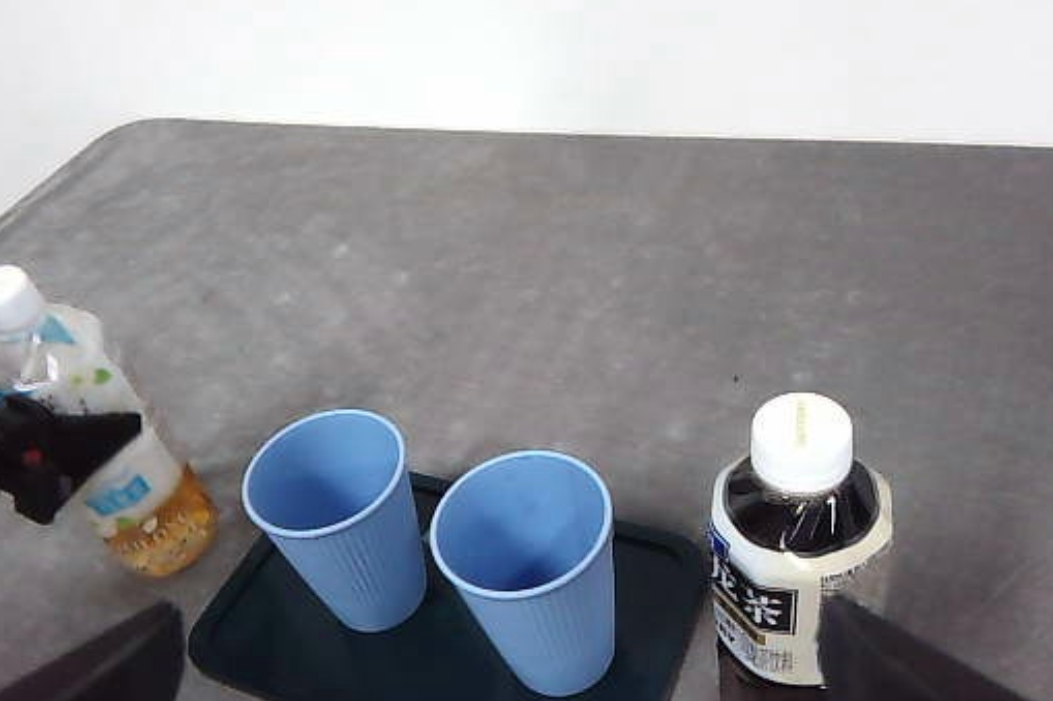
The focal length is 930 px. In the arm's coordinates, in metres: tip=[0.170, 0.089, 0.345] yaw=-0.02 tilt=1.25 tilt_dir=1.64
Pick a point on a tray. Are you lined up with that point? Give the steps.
Tray: pixel (427, 691)
Spot straight below the gripper: below the image
Gap right in the image ≈ -0.115 m
Gap up in the image ≈ 0.195 m
Image right, in the arm's axes = (cos(yaw), sin(yaw)) = (cos(-0.02), sin(-0.02)) = (1.000, -0.020)
Image up, in the arm's axes = (-sin(yaw), cos(yaw)) = (0.020, 1.000)
Move = gap right × image right + gap up × image up = -0.115 × (1.000, -0.020) + 0.195 × (0.020, 1.000) = (-0.111, 0.197) m
Target = tip + move = (0.170, 0.089) + (-0.111, 0.197) = (0.059, 0.286) m
Distance to move = √((-0.111)² + 0.197²) = 0.226 m
Lined up (within 0.02 m)? 0.226 ≥ 0.02, so no
